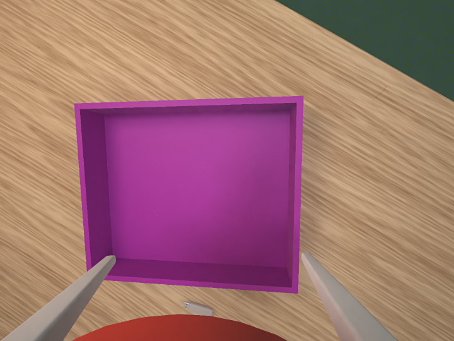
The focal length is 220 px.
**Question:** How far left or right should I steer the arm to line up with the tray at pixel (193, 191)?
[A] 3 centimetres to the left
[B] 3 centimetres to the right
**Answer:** [A]

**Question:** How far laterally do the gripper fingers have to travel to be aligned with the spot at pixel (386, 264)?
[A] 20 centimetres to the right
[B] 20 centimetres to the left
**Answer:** [A]

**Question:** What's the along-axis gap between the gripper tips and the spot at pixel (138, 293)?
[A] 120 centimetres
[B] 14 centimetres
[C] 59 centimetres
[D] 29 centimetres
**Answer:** [B]

